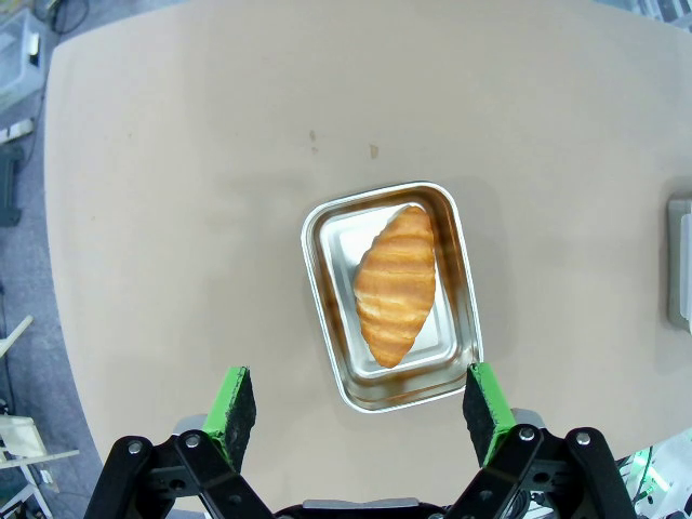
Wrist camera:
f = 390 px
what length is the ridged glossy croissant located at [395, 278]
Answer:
A ruler laid along the ridged glossy croissant located at [395, 278] would read about 0.133 m.
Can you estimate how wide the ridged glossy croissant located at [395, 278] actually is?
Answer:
Measured across, the ridged glossy croissant located at [395, 278] comes to 0.068 m.
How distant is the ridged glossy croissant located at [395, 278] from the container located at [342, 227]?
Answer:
The distance separating the container located at [342, 227] and the ridged glossy croissant located at [395, 278] is roughly 0.072 m.
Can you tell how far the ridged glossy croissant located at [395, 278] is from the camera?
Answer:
Measured from the camera, the ridged glossy croissant located at [395, 278] is 0.320 m away.
